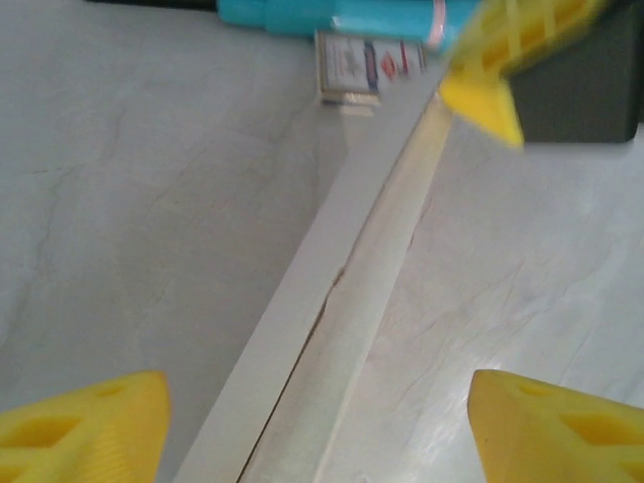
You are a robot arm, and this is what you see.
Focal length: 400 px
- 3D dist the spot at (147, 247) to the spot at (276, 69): 16.9 cm
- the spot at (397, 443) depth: 24.8 cm
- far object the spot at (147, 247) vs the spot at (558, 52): the spot at (147, 247)
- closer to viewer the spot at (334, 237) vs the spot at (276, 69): the spot at (334, 237)
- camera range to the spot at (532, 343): 28.5 cm
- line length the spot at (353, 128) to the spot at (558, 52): 20.3 cm
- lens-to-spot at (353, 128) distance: 30.9 cm
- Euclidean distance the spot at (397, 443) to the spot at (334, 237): 17.6 cm
